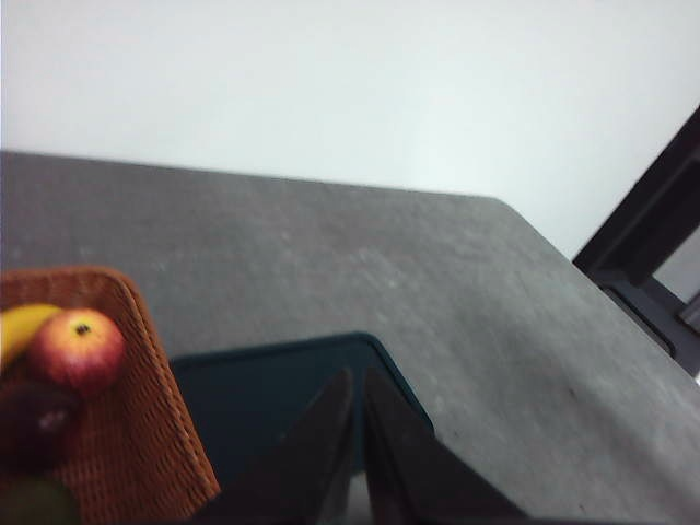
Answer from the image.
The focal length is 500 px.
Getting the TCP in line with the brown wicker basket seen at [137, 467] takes 17.5 cm left and 21.7 cm down.
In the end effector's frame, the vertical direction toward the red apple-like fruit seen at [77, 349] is down.
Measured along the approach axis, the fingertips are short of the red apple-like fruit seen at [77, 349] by 22.9 cm.
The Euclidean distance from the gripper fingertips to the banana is 39.5 cm.
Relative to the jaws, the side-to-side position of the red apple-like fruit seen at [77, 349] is 21.6 cm left.
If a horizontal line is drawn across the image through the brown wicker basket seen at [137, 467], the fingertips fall above it.
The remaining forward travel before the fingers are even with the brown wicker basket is 20.6 cm.
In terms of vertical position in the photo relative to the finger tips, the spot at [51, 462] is further down.
